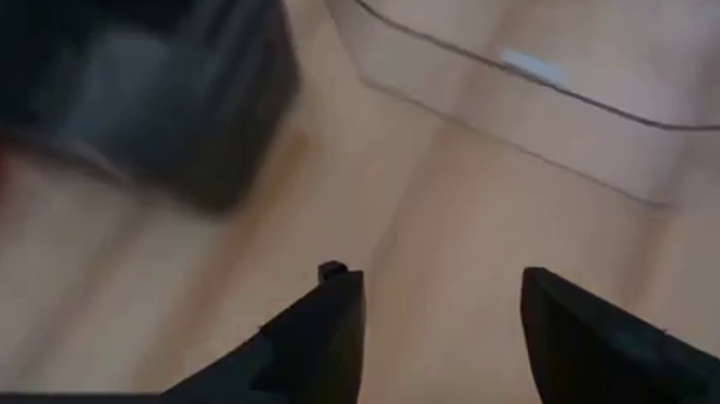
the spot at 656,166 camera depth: 0.306m
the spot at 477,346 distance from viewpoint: 0.285m
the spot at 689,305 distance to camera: 0.277m
